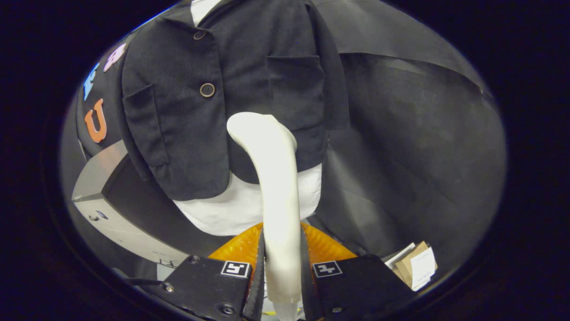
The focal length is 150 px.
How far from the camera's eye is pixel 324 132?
0.252 m

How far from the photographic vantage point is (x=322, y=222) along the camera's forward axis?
0.762 m

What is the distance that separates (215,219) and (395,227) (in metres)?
0.648

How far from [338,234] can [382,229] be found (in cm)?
23.9

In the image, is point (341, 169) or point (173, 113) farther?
point (341, 169)

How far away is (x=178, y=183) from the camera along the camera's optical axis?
19.4cm

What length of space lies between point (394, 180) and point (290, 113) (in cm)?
48.1

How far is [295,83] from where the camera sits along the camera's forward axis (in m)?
0.182

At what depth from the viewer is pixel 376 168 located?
1.646 ft

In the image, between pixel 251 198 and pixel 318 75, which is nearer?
pixel 318 75

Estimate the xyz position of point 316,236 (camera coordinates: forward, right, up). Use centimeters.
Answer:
(10.4, 2.5, -6.9)

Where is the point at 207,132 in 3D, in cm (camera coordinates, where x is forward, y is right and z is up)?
(17.7, -10.1, 4.2)

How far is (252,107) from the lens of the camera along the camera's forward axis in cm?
18.7

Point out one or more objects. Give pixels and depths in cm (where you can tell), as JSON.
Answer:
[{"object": "white steamer handle", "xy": [276, 179], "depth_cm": 13.1}, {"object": "cardboard box", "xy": [410, 266]}, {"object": "grey cabinet", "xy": [118, 221]}]

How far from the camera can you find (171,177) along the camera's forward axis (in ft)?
0.617

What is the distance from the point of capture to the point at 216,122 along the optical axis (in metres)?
0.175

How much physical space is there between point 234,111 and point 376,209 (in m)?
0.651

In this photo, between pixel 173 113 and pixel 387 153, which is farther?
pixel 387 153
